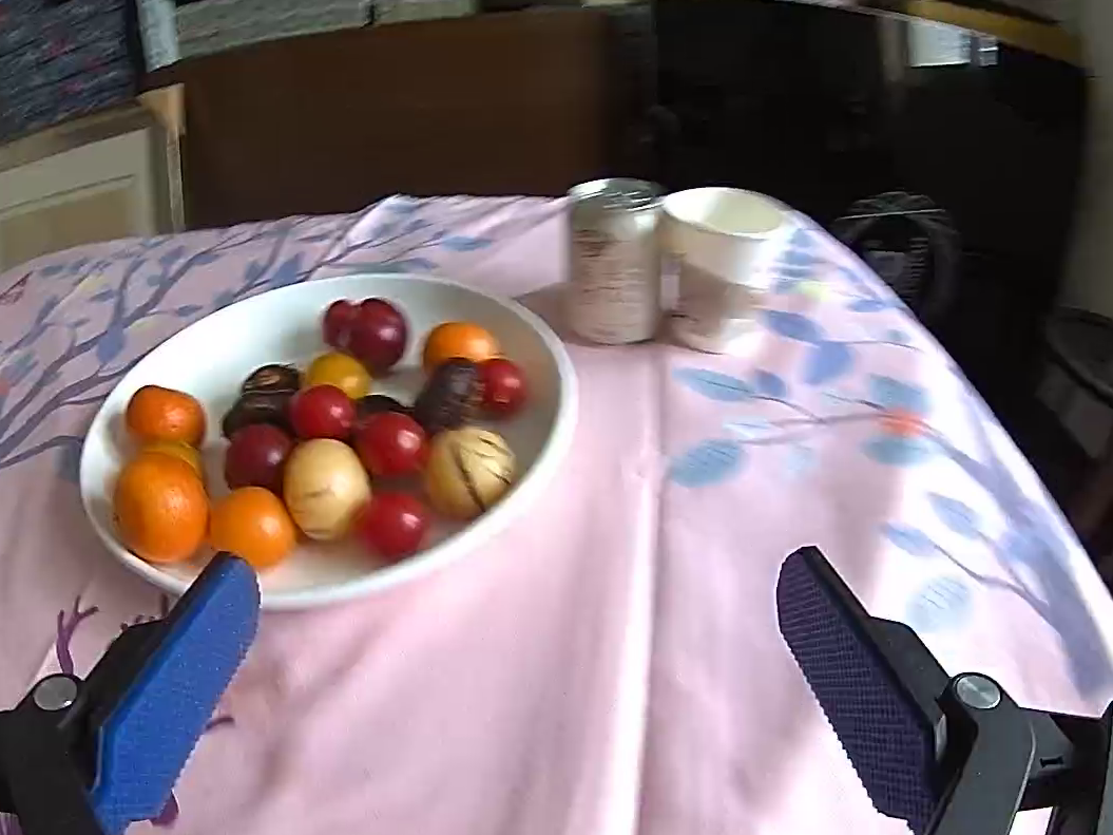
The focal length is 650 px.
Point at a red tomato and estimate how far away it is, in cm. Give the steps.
Location: (396, 518)
Opposite edges: (378, 555), (409, 494)
Size in pixels = √((409 − 378)² + (555 − 494)²) = 68 px
True size ≈ 2.7 cm
Depth = focal length × true size / size in pixels = 650 × 2.7 / 68 = 25.8 cm
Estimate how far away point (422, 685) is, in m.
0.218
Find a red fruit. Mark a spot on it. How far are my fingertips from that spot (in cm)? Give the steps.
Where the fingertips would meet: at (525, 553), depth ≈ 12.9 cm
Red fruit: at (389, 442), depth ≈ 26.3 cm
Ahead = object depth − fingertip depth = 26.3 − 12.9 = 13.4 cm
Right of the fingertips ≈ -5.5 cm
Down from the fingertips ≈ -0.8 cm
Total distance = √(ahead² + right² + down²) = √(13.4² + (-5.5)² + (-0.8)²) = 14.5 cm
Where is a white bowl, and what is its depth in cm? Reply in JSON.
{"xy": [208, 361], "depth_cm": 36.9}
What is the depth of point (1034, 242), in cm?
100.1
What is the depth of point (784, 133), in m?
0.966
